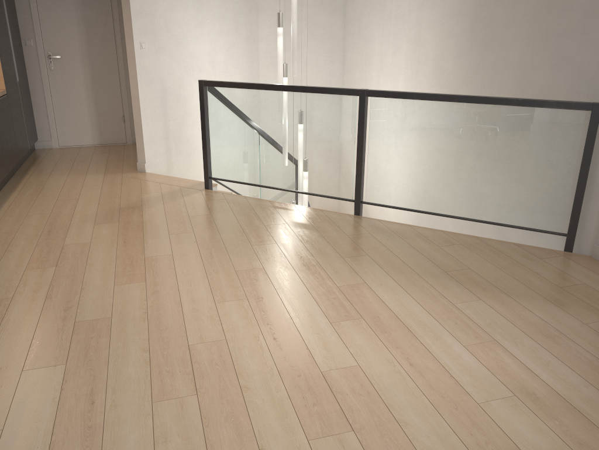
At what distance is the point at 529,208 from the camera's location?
362 cm

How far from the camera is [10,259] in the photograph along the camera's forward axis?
339cm

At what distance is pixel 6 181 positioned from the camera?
5.09 metres

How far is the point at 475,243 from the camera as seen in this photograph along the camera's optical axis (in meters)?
3.70

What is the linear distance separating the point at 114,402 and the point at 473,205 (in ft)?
9.12

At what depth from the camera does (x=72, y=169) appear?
5.63m

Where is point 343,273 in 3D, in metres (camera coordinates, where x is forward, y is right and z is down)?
(3.22, 0.27, 0.30)

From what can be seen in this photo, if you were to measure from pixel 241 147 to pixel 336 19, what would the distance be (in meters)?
3.45

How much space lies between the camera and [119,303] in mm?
2847

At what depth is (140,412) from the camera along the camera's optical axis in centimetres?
204

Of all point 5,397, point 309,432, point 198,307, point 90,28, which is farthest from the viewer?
point 90,28

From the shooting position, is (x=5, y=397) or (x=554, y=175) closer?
(x=5, y=397)

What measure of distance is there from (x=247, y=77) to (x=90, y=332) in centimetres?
495

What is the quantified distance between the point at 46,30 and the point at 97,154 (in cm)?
157

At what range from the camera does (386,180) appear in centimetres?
406

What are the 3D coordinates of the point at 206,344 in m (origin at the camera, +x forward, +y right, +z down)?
(2.48, -0.44, 0.57)

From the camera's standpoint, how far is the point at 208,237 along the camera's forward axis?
3783mm

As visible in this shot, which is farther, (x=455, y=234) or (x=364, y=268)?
(x=455, y=234)

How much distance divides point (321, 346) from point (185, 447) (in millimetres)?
823

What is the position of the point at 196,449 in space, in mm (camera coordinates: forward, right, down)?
(1858, -370, 801)

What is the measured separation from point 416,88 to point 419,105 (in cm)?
187

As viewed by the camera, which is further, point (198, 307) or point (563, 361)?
point (198, 307)

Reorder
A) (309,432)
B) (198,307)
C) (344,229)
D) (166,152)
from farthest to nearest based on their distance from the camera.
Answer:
1. (166,152)
2. (344,229)
3. (198,307)
4. (309,432)
